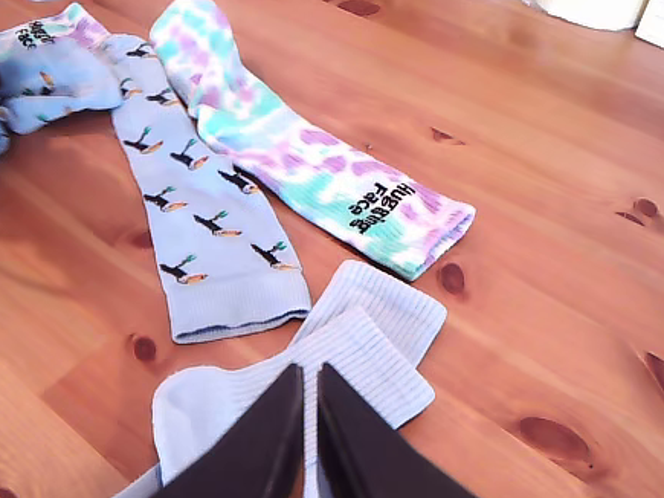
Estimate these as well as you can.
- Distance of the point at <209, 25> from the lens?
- 522 mm
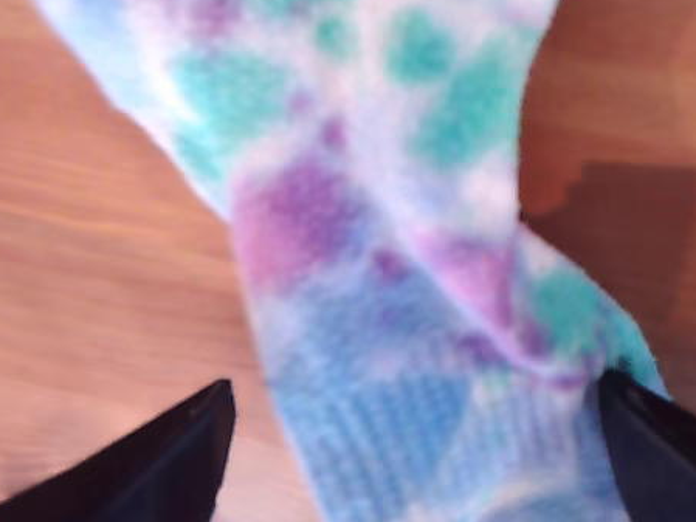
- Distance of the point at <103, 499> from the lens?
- 91 mm
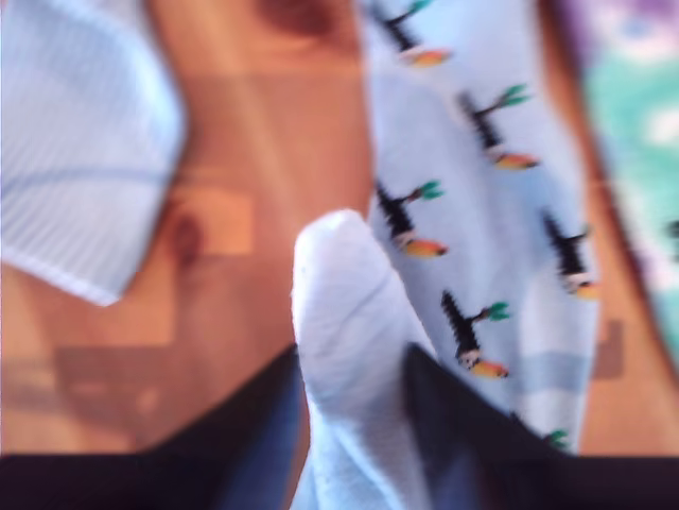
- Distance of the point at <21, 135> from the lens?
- 140 mm
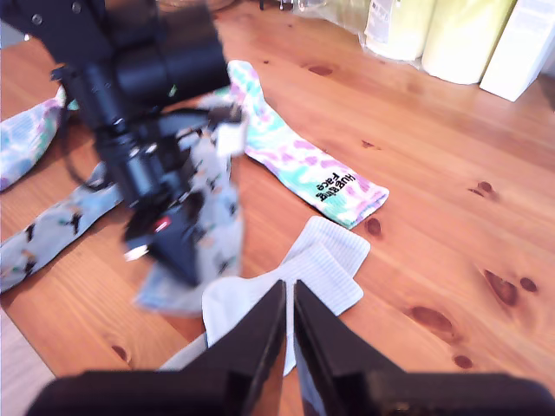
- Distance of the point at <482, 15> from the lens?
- 520 mm
